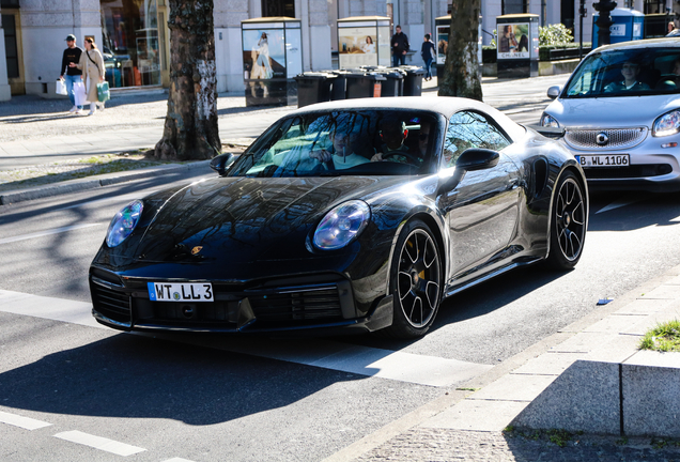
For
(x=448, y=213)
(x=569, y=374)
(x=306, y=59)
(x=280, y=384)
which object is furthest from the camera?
(x=306, y=59)

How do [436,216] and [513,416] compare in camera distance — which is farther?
[436,216]

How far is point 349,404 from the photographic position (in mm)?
4348

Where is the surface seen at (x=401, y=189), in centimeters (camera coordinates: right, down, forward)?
(35, -23, 535)

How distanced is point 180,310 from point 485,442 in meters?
1.92

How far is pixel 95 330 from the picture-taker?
5777 millimetres

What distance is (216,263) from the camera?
4832 mm

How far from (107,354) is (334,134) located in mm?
1915

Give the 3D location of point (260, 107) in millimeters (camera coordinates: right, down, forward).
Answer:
(-2100, -3256, 25109)

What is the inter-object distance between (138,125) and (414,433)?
18116mm

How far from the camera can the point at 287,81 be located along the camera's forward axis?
25438mm

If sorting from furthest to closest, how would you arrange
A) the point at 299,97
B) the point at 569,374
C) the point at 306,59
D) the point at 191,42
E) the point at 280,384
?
the point at 306,59 > the point at 299,97 > the point at 191,42 > the point at 280,384 > the point at 569,374

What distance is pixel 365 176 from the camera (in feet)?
18.4

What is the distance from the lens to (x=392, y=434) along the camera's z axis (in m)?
3.82

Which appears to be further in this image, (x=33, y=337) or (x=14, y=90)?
(x=14, y=90)

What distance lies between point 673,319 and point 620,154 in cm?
536

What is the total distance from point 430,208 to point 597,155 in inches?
184

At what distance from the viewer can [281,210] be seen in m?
5.19

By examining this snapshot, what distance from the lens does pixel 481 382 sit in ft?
14.6

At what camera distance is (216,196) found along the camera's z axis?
219 inches

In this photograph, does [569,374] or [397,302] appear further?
[397,302]

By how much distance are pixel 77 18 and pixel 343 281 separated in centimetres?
2549

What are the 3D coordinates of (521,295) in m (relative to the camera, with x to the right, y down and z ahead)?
(1.22, 0.43, 6.40)
